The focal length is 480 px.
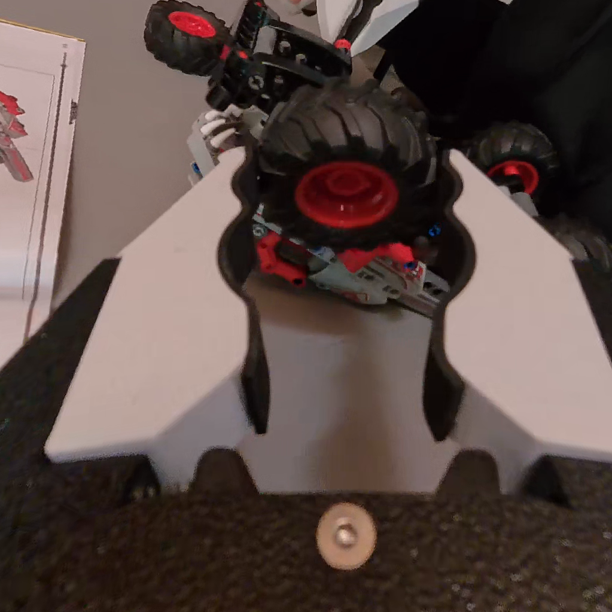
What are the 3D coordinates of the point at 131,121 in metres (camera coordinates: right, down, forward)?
(-0.096, -0.105, 0.261)

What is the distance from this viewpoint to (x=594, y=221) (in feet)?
0.780

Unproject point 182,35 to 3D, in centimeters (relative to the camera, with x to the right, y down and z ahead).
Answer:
(-7.8, -17.4, 28.5)

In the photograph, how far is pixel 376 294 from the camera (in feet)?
0.769

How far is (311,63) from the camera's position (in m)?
0.180

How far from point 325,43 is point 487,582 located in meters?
0.180

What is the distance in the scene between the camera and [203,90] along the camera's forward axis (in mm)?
303

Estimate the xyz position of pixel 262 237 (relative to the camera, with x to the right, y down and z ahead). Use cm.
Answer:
(-1.7, -3.2, 20.7)

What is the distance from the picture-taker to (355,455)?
0.206 m

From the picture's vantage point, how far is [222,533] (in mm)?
57

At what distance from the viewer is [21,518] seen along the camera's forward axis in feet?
0.212

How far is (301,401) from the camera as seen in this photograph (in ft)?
0.691

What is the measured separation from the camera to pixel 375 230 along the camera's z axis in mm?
143
